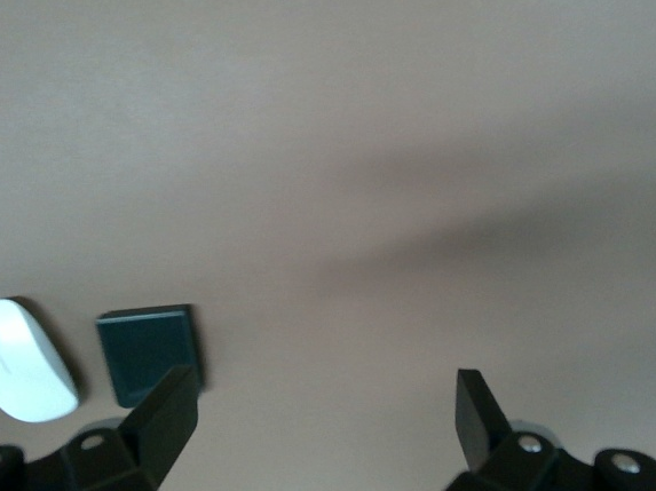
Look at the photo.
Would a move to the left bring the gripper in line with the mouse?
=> yes
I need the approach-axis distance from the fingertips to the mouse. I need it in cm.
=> 19.6
